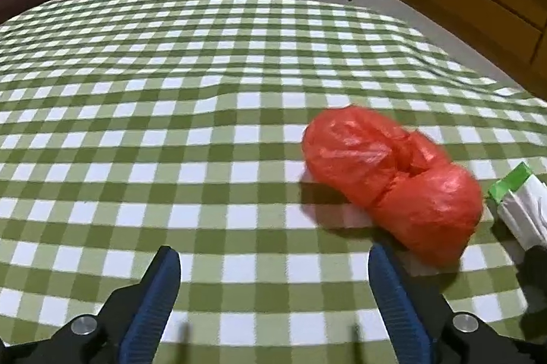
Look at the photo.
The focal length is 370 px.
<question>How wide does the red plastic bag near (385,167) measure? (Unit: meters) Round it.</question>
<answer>approximately 0.04 m</answer>
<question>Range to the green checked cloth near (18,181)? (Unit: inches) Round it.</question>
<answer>approximately 7 in</answer>
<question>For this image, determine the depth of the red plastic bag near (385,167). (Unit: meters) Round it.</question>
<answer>approximately 0.16 m</answer>
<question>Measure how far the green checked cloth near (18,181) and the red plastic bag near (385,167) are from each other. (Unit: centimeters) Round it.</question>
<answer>approximately 21 cm</answer>
